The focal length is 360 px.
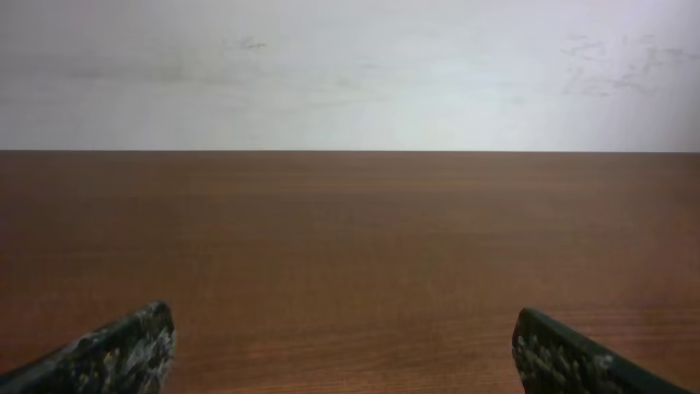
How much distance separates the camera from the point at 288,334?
0.29 meters

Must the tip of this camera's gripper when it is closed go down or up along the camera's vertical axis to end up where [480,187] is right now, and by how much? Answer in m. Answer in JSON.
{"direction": "up", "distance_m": 0.049}

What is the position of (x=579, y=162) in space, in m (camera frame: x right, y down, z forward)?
(0.425, -0.066, 0.656)

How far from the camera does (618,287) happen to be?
367mm

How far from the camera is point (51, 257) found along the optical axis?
0.35 meters

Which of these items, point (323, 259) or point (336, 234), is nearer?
point (323, 259)

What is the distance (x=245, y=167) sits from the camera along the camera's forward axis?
21.75 inches

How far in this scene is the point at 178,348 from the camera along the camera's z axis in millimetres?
276

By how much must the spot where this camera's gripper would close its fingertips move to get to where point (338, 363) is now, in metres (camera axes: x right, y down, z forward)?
(-0.009, 0.094, 0.178)

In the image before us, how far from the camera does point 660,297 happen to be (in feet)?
1.17

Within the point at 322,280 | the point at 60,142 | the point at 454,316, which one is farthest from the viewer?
the point at 60,142

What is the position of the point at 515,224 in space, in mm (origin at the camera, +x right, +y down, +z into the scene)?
(214, 35, 459)

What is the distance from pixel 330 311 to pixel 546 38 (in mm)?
562

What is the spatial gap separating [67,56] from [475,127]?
652 millimetres

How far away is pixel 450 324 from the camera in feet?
1.03

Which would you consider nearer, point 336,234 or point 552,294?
point 552,294

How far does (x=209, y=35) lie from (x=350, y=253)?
383 mm

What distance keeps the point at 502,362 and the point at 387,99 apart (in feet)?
1.44

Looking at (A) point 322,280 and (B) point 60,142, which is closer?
(A) point 322,280

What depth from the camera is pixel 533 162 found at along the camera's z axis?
643 mm

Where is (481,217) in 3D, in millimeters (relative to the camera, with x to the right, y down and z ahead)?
(173, 26, 470)

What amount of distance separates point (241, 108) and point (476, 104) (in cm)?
40.1

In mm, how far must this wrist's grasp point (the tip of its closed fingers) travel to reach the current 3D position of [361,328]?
222

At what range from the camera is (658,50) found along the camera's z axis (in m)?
0.61

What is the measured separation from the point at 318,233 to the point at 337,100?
0.868 feet

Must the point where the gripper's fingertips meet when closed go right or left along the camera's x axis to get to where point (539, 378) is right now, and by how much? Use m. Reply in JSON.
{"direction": "right", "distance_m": 0.047}

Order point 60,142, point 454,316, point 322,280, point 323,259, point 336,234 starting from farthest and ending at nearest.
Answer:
point 60,142, point 336,234, point 323,259, point 322,280, point 454,316
